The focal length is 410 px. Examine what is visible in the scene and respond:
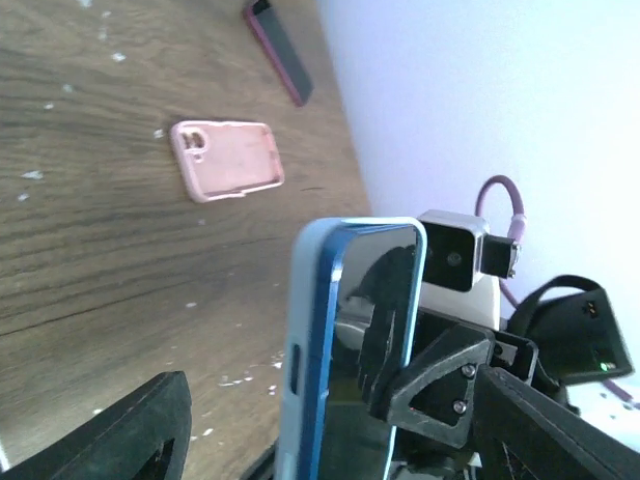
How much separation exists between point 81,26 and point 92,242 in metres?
0.170

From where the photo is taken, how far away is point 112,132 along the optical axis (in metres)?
0.318

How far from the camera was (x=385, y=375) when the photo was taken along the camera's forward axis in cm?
19.3

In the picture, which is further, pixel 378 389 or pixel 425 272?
pixel 425 272

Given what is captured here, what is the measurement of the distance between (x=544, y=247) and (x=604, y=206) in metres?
0.109

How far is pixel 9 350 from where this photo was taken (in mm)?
228

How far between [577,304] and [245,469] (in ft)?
0.999

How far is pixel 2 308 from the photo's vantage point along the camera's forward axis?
0.229 m

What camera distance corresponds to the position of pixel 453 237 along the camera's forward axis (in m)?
0.238

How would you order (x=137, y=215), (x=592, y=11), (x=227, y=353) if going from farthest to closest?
(x=592, y=11), (x=227, y=353), (x=137, y=215)

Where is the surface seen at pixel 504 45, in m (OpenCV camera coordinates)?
(0.312, -0.329, 0.677)

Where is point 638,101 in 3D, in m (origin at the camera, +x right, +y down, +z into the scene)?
(0.483, -0.211, 0.602)

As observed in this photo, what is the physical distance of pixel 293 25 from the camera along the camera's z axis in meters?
0.646

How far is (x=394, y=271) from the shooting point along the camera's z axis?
181 millimetres

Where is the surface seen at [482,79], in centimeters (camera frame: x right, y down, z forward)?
(28.3, -27.9, 69.9)

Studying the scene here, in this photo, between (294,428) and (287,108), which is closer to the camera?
(294,428)

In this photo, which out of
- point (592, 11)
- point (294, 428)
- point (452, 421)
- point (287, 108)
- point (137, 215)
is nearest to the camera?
point (294, 428)

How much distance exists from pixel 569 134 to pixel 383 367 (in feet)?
2.089

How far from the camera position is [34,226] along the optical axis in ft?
0.832

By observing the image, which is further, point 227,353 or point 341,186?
point 341,186

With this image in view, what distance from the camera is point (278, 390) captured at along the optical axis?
1.379 ft

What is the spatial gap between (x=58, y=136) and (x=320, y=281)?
24.7 centimetres

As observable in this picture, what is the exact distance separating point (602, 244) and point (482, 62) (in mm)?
365
